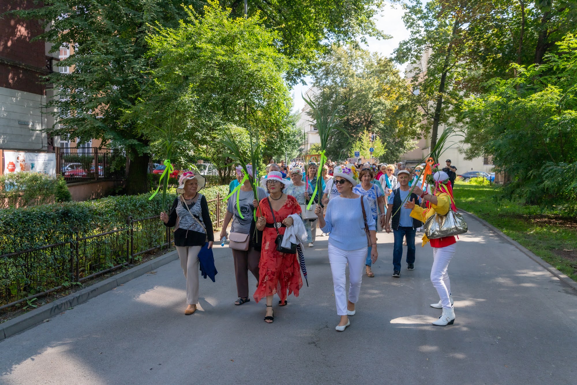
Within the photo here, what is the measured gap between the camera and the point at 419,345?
487cm

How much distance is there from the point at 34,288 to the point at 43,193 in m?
10.9

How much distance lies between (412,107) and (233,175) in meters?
15.9

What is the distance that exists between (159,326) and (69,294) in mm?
1868

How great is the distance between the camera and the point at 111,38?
1809cm

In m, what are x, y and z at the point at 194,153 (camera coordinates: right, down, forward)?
(-3.15, -1.30, 15.02)

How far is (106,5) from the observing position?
18.4 meters

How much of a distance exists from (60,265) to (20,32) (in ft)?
66.2

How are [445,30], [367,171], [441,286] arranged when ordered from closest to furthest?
[441,286] → [367,171] → [445,30]

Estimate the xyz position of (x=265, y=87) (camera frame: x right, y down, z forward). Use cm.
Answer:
(-79, -367, 1575)

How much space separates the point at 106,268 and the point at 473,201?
20259 millimetres

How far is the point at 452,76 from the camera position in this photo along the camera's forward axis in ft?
94.7

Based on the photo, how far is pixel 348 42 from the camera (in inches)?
1008

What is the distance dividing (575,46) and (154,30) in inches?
576

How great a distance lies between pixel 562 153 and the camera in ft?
43.6

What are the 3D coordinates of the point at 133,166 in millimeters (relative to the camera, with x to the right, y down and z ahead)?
(-7871, -1301, 22766)

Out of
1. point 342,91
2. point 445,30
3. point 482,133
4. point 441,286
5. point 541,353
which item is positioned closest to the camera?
point 541,353

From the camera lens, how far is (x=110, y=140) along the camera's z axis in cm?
1927

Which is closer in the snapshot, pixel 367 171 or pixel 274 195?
pixel 274 195

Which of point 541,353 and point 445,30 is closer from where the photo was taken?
point 541,353

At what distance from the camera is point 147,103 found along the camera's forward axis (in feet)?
51.3

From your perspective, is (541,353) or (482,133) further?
(482,133)

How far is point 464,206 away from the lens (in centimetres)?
2073
